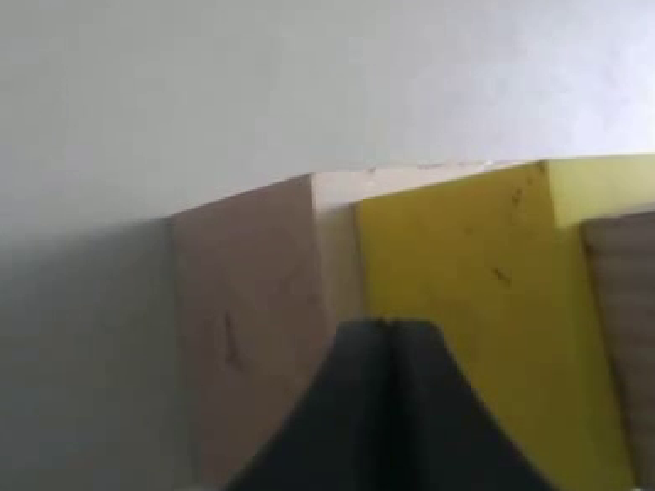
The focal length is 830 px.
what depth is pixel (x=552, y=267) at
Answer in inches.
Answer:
5.8
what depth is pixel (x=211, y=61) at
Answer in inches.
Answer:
10.5
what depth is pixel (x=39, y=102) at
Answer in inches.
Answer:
9.3
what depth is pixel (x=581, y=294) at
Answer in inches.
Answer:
5.8
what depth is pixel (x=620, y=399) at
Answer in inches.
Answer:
5.8
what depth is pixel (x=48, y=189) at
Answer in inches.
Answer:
9.3
